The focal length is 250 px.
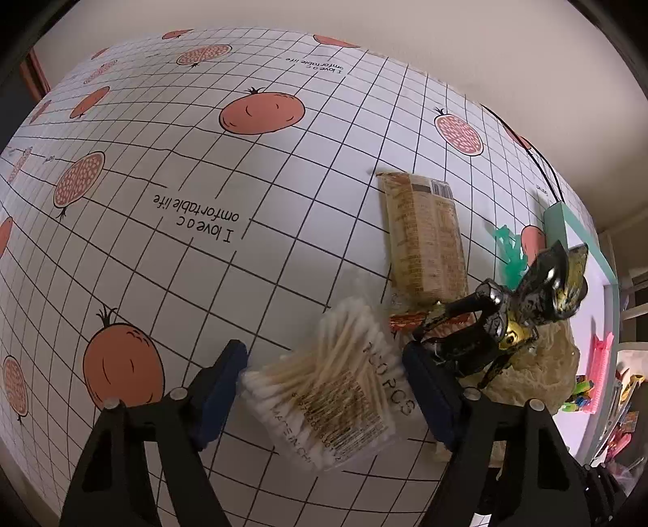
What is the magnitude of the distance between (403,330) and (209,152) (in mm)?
174

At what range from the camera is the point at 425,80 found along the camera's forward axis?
8.84 inches

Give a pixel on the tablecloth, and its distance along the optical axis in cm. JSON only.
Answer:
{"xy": [161, 264], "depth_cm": 12.6}

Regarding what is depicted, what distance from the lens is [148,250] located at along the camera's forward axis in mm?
126

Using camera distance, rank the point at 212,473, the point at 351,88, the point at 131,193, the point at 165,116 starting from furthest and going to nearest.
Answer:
the point at 351,88 > the point at 165,116 > the point at 131,193 > the point at 212,473

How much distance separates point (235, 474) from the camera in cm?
10.2

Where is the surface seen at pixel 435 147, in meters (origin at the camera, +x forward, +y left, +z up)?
(0.186, -0.102, 0.119)

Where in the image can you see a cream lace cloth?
(538, 365)

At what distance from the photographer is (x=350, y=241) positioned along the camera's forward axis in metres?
0.147

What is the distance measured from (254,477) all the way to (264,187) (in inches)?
6.93

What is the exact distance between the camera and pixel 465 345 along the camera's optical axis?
10.0 cm

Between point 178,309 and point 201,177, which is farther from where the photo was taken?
point 201,177

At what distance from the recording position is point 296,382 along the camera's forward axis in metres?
0.102

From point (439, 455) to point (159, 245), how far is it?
8.70 inches

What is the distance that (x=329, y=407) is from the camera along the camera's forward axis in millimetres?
100

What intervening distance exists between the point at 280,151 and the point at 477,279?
6.63 inches

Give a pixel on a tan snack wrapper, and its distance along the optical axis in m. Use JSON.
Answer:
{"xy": [425, 235], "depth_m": 0.128}

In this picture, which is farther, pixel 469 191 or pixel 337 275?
pixel 469 191

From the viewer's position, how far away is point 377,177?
0.538 feet

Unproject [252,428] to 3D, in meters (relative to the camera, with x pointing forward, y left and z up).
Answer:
(0.112, 0.037, -0.079)
